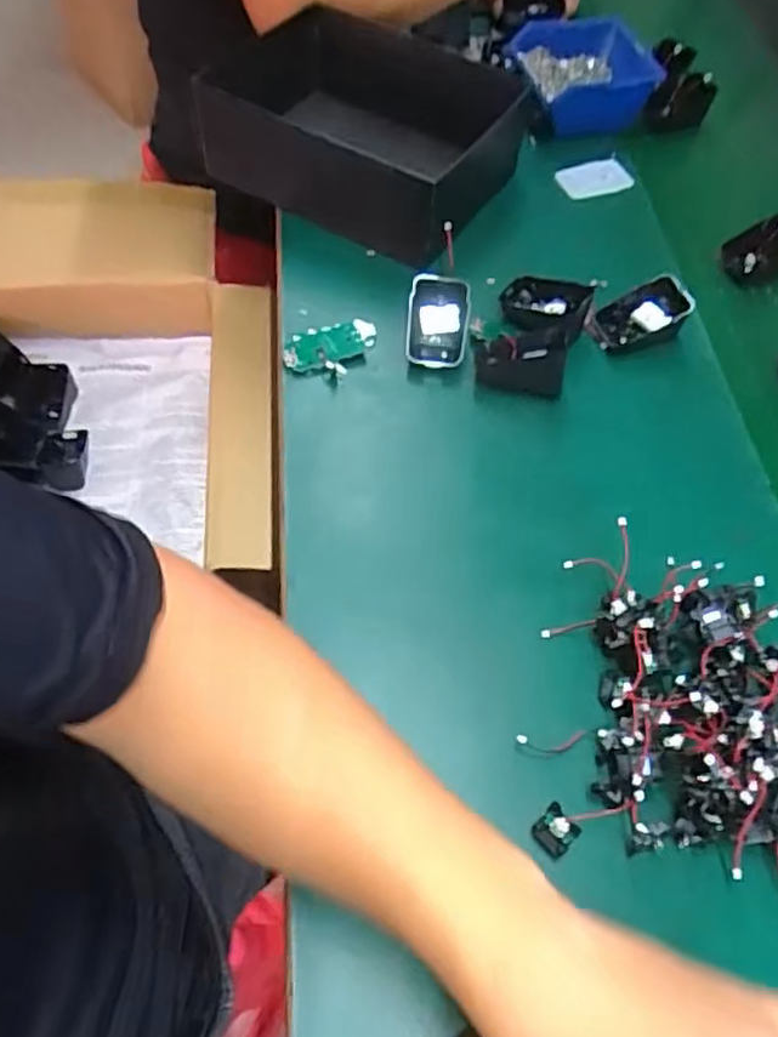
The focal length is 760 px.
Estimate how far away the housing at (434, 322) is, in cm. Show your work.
Opposite edges: (439, 275), (433, 370)
Real size: about 7.5 cm
Size in pixels = sqrt((439 - 433)^2 + (370 - 275)^2) = 95 px
Distance = focal length * real size / size in pixels = 760 * 7.5 / 95 = 60.0 cm
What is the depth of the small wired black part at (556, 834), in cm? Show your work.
Opposite edges: (539, 816), (570, 847)
Real size: about 2.4 cm
Size in pixels = sqrt((570 - 539)^2 + (847 - 816)^2) = 44 px
Distance = focal length * real size / size in pixels = 760 * 2.4 / 44 = 41.5 cm
